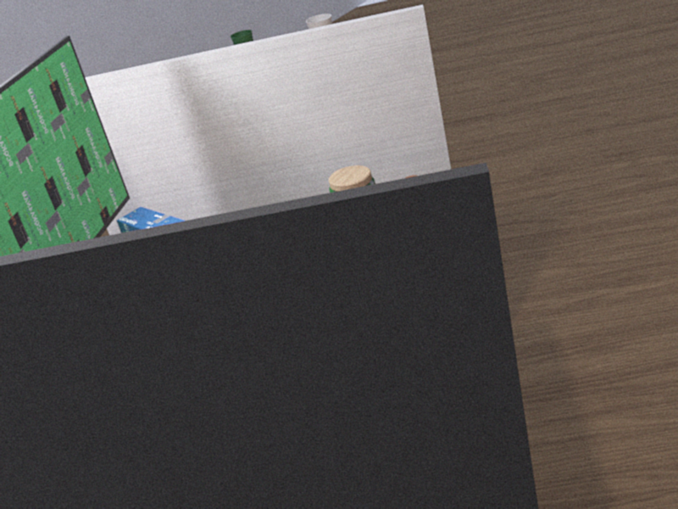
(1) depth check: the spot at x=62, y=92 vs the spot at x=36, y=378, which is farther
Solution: The farther one is the spot at x=62, y=92.
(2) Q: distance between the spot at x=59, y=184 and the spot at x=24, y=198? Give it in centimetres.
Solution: I get 11 cm.
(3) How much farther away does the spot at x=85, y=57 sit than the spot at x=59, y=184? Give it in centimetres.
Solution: About 267 cm.
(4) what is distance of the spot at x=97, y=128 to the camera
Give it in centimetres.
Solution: I'd estimate 169 cm.
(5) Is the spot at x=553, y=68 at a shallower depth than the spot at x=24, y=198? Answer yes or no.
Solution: no
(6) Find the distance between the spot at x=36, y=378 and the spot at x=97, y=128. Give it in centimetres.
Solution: Estimated: 87 cm.
